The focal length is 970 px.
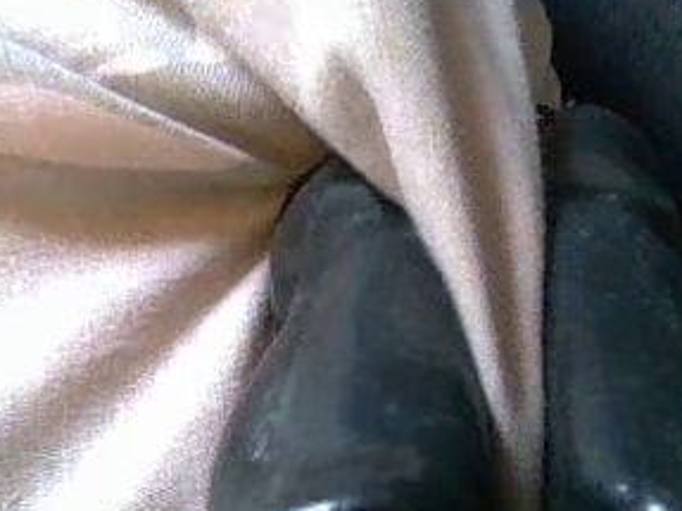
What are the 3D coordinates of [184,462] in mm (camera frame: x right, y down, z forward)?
(-12, 16, 74)

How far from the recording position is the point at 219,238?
0.087 meters

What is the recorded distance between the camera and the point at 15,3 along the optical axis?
0.289 ft

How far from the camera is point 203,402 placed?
0.077m

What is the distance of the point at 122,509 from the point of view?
0.073 metres

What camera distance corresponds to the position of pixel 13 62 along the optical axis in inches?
3.36

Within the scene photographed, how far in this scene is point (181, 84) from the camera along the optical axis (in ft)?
0.275

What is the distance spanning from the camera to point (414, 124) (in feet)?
0.211

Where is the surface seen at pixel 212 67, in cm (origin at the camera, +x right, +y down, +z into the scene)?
(-1.1, -1.6, 8.3)

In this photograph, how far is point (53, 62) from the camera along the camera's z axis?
85mm

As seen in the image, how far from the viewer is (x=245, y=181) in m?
0.086

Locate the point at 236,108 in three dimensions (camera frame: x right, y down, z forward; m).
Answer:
(-0.009, -0.013, 0.084)
